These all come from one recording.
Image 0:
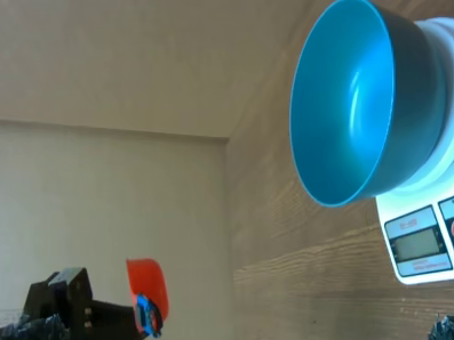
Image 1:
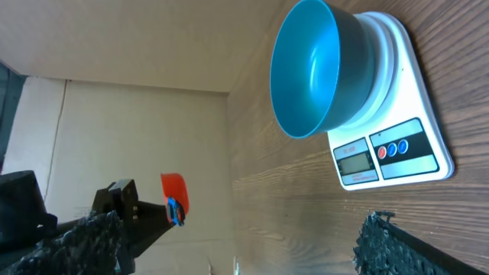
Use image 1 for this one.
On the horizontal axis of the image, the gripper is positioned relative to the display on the left.
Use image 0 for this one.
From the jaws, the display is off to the right as seen in the photo.
